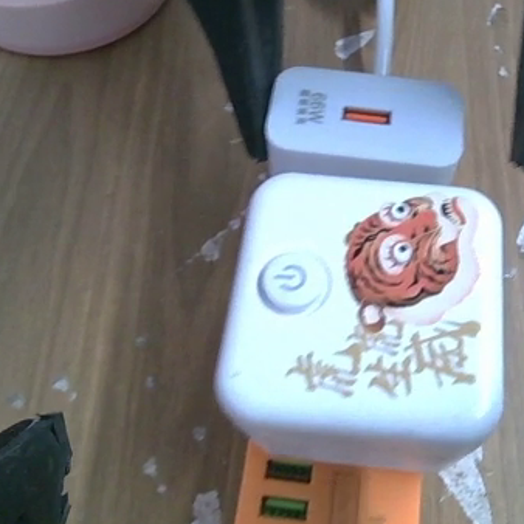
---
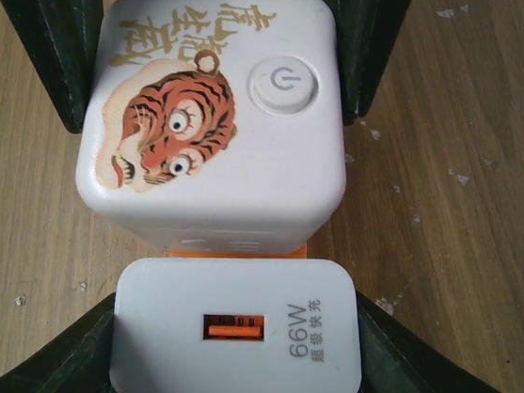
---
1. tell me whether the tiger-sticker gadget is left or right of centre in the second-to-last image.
Right.
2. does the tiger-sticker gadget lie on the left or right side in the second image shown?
Left.
